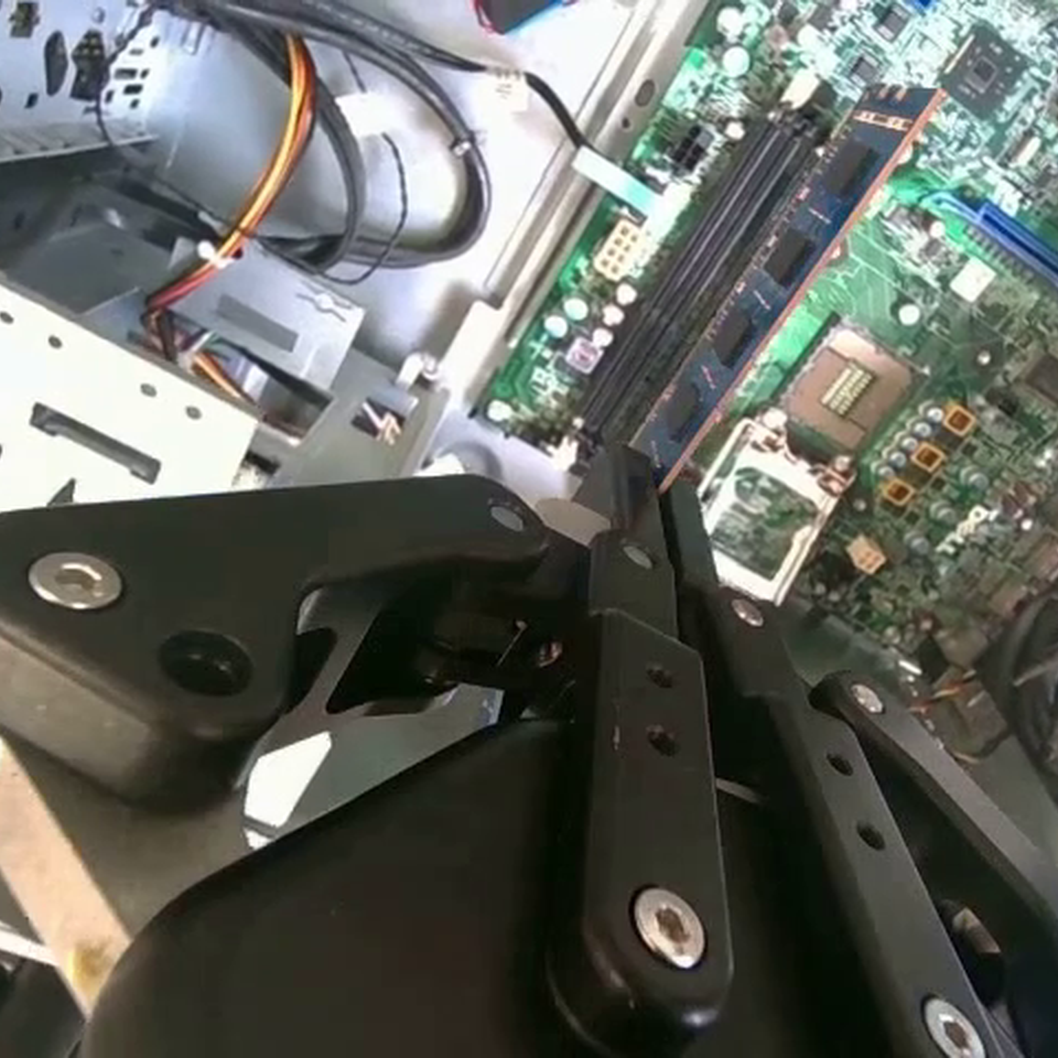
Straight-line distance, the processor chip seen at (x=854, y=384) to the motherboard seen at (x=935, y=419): 35 mm.
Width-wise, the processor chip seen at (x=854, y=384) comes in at 40 mm.
